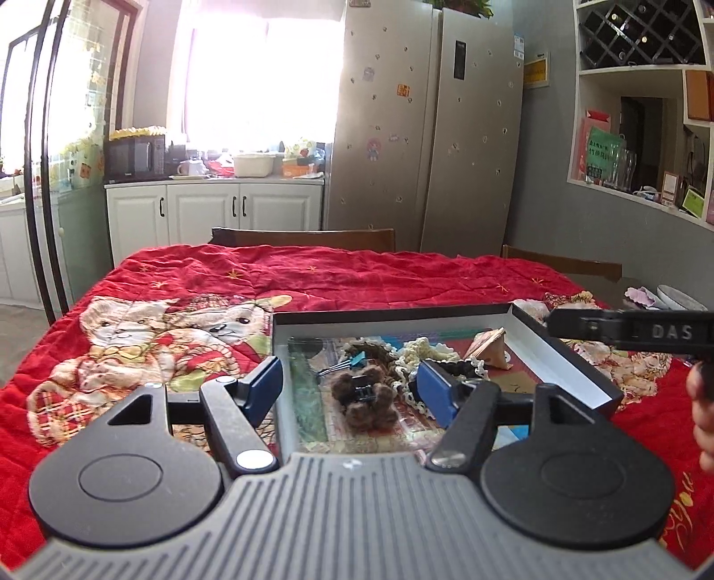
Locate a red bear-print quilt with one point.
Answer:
(178, 285)

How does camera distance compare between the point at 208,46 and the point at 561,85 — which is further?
the point at 208,46

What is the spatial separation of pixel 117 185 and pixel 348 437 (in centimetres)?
205.1

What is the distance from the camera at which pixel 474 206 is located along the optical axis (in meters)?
1.51

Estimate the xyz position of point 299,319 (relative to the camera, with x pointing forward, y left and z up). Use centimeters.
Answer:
(35.3, 5.8, -3.9)

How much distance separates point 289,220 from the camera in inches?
70.27

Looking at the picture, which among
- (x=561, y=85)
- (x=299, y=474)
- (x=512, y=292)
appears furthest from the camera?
(x=561, y=85)

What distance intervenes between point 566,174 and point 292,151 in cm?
150.3

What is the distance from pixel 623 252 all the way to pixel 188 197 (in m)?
2.08

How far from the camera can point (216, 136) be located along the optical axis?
6.476ft

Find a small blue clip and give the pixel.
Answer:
[352,362]

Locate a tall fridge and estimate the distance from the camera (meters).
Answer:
(424,133), 1.357 meters

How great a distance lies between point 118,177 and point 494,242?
2199mm

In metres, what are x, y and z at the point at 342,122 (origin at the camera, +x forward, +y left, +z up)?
(1.300, 0.049, 0.689)

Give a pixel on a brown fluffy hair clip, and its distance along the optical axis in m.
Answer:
(364,399), 0.242 m

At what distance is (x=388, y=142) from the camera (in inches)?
53.40

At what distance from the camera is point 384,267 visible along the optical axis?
60.4 centimetres

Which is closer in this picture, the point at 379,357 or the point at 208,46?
the point at 379,357

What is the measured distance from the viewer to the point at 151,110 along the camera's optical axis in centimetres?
173.7

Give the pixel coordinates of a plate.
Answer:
[678,296]

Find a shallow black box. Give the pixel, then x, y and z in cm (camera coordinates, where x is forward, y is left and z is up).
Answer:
(401,312), at (38.3, -5.6, -3.3)

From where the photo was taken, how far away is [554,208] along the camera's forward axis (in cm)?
128.3

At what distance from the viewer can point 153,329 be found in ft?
1.15
